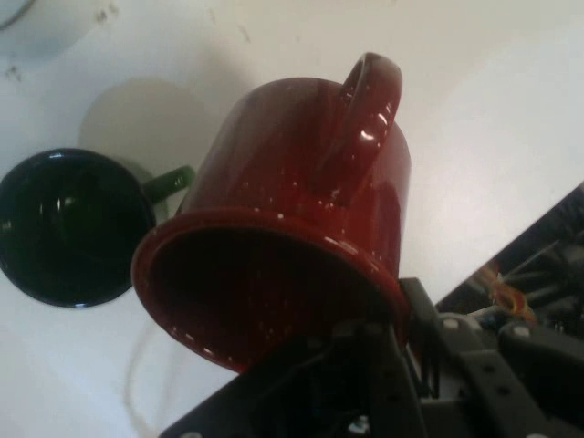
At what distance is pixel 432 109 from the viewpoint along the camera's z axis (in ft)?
1.269

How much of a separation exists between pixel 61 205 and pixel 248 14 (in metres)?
0.181

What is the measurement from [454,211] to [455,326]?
0.879ft

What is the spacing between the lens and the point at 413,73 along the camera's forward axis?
383 mm

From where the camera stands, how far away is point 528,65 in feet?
1.271

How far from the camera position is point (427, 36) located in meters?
0.380

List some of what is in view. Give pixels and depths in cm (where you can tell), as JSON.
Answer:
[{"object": "green mug", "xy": [68, 228], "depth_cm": 38.0}, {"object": "red mug", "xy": [292, 200]}]

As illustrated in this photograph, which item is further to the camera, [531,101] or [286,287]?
[531,101]

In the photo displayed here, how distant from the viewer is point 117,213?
38.0 cm

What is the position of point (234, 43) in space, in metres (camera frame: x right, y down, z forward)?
(-0.039, -0.118, 0.372)

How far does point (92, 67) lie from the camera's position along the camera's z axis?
1.204ft

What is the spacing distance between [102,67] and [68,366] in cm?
21.1

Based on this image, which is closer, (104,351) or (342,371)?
(342,371)

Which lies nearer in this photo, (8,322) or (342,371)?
(342,371)

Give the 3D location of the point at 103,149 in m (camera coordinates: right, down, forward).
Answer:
(-0.128, -0.047, 0.376)

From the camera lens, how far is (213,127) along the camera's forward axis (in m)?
0.378

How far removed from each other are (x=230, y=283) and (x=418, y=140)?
0.215 meters

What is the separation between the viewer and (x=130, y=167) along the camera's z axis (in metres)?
0.379
